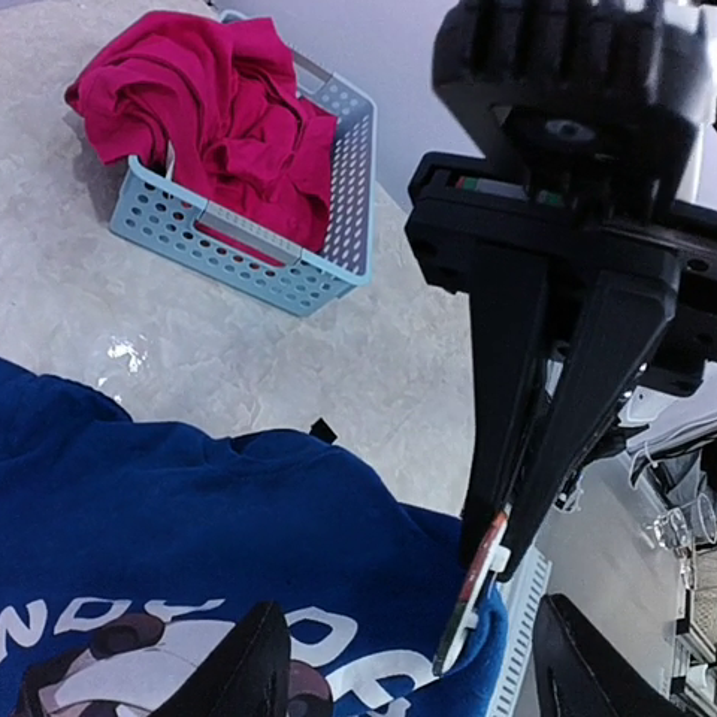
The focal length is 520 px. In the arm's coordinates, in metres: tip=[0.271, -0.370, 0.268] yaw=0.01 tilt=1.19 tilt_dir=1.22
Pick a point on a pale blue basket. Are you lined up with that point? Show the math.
Pale blue basket: at (157, 215)
Where the gripper would land if it went straight down: (117, 628)
Offset right in the picture ≈ -0.056 m, after correcting for the viewing angle (in raw pixels, the point is right of the landing spot)
Offset up in the picture ≈ 0.269 m
Picture right, in the arm's axes = (cos(yaw), sin(yaw)) = (cos(0.01), sin(0.01)) = (1.000, 0.010)
Picture up, in the arm's axes = (-sin(yaw), cos(yaw)) = (-0.010, 1.000)
Move = offset right * picture right + offset up * picture up = -0.056 * (1.000, 0.010) + 0.269 * (-0.010, 1.000) = (-0.059, 0.268) m
Goal = tip + move = (0.271, -0.370) + (-0.059, 0.268) = (0.212, -0.102) m
Distance to move = sqrt((-0.059)^2 + 0.268^2) = 0.274 m
Lined up (within 0.02 m)? 0.274 >= 0.02, so no
